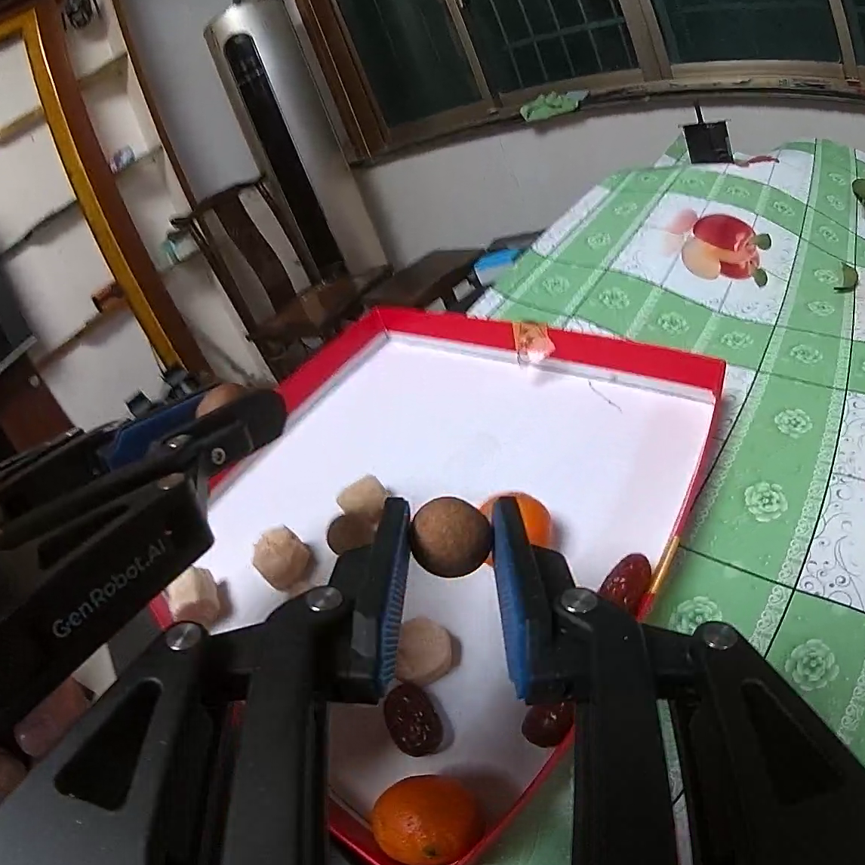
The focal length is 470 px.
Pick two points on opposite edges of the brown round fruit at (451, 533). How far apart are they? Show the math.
Actual size ≈ 2.0 cm
Edge pixels: (451, 497), (451, 577)
Size in pixels = 577 - 497 = 80 px
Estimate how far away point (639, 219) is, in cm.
36.8
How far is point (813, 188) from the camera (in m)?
0.328
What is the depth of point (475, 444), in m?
0.252
